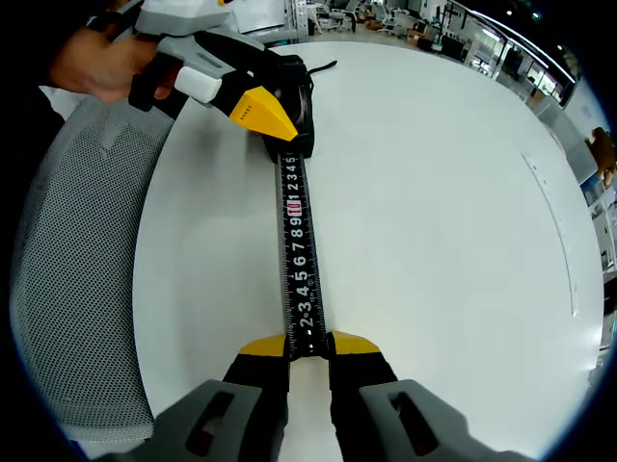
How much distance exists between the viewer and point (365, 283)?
13.6 cm

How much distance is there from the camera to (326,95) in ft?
0.72

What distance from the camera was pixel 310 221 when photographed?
140 mm

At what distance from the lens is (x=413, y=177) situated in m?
0.17

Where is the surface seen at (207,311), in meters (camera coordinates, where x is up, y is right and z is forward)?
(-0.056, -0.079, 0.133)

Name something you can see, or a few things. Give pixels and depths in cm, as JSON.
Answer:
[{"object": "case", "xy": [290, 101], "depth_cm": 12.7}, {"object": "blade", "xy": [297, 250], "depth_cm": 13.1}]

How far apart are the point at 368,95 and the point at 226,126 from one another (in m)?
0.19

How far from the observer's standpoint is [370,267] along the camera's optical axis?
140 mm

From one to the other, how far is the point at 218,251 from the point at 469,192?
0.24m

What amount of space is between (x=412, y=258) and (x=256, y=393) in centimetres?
13.4

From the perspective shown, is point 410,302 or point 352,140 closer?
point 410,302

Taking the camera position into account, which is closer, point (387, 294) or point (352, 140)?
point (387, 294)

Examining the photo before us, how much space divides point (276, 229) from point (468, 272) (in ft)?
0.54

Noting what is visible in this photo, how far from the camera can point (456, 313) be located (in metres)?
0.12

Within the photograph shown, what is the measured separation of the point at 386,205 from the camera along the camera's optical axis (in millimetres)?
156

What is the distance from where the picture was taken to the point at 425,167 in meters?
0.17

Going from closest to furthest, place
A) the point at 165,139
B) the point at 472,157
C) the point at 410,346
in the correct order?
1. the point at 410,346
2. the point at 472,157
3. the point at 165,139

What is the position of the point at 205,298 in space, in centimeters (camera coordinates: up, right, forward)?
(-4.7, -8.1, 13.7)
